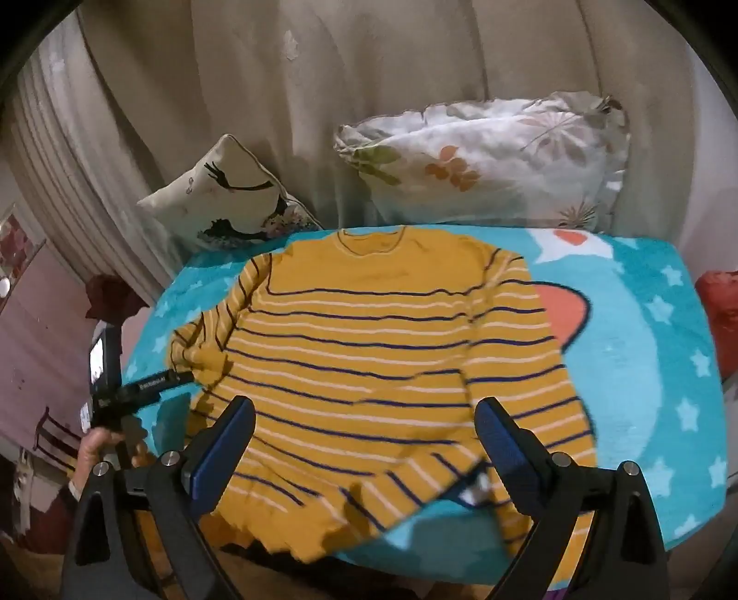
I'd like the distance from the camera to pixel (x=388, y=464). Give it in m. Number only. 0.242
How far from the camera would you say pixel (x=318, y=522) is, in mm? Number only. 202
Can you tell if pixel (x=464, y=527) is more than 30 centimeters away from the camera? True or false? false
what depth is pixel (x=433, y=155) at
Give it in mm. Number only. 367
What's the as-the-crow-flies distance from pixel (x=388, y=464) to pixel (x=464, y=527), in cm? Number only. 9.6
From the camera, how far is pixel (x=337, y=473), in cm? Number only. 24.8
